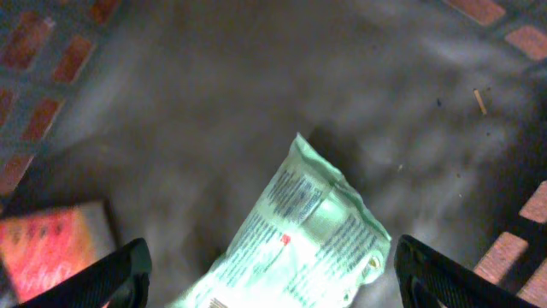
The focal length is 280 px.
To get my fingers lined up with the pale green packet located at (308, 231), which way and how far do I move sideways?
0.7 inches right

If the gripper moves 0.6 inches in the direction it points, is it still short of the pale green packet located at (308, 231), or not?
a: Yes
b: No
a

